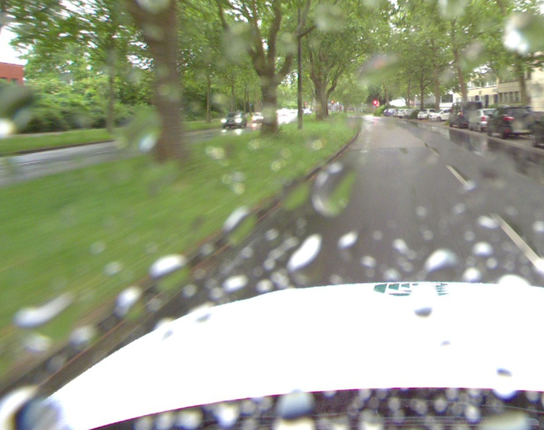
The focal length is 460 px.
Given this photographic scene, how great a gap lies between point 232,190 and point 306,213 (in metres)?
1.72

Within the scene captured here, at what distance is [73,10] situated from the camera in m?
33.1

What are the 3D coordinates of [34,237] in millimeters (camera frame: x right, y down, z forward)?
(-2271, 135, 5701)

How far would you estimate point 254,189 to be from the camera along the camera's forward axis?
8282 millimetres

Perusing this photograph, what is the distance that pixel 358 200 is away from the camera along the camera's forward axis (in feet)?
25.9

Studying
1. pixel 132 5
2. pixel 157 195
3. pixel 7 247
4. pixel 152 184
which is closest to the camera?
pixel 7 247

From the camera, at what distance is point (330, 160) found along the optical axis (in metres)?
14.3

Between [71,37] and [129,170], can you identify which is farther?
[71,37]

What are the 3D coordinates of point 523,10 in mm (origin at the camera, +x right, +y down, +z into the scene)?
(15527, -12331, 24240)

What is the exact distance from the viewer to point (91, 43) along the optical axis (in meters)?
34.0

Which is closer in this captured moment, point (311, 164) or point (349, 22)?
point (311, 164)

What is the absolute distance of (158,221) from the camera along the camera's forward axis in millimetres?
6159

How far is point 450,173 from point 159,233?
22.6 ft

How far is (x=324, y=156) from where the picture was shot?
13874mm

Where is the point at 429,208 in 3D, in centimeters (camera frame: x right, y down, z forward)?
(242, -3, 690)

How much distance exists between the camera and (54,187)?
884 cm

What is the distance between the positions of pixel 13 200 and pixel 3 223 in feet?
6.54

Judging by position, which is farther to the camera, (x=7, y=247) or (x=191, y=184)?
(x=191, y=184)

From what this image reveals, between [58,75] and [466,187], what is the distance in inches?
2544

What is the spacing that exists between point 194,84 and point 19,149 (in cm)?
4393

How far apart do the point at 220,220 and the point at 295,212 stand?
1.40 m

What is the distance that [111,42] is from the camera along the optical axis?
33020 millimetres

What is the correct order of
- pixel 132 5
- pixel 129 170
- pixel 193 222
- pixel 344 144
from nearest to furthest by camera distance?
pixel 193 222
pixel 132 5
pixel 129 170
pixel 344 144
